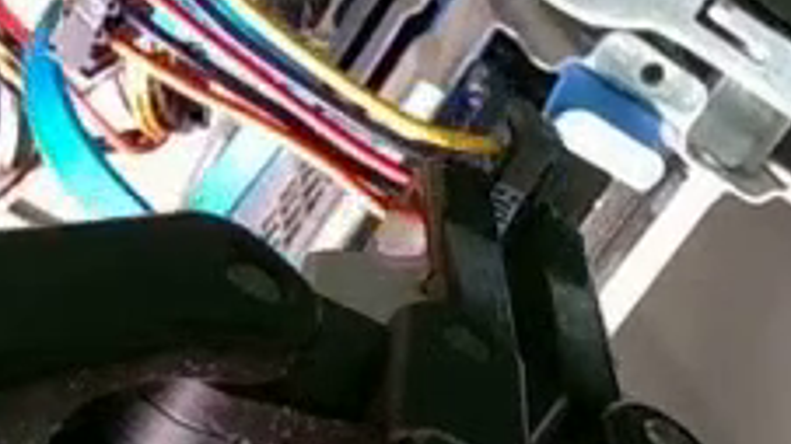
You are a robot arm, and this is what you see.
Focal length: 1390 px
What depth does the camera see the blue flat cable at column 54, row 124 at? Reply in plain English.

In this image, the depth of the blue flat cable at column 54, row 124 is roughly 177 mm.

